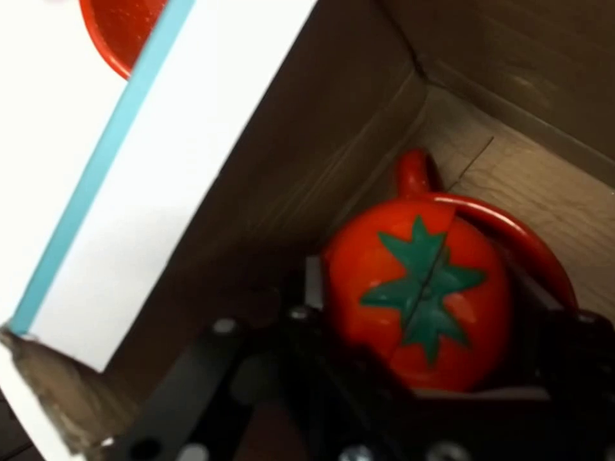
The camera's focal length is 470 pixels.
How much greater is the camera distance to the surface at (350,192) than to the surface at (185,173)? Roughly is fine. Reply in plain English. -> From the viewpoint, the surface at (350,192) is farther than the surface at (185,173) by approximately 124 mm.
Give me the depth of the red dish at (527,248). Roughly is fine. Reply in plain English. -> Measured from the camera, the red dish at (527,248) is 166 mm away.
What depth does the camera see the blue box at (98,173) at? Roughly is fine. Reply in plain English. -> The range from the camera to the blue box at (98,173) is 117 mm.
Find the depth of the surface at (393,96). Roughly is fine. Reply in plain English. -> Measured from the camera, the surface at (393,96) is 211 mm away.
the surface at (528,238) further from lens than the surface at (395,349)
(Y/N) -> Y
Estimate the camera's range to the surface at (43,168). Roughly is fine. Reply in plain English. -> The camera is separated from the surface at (43,168) by 357 mm.
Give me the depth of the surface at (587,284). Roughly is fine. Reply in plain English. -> The surface at (587,284) lies at roughly 209 mm from the camera.
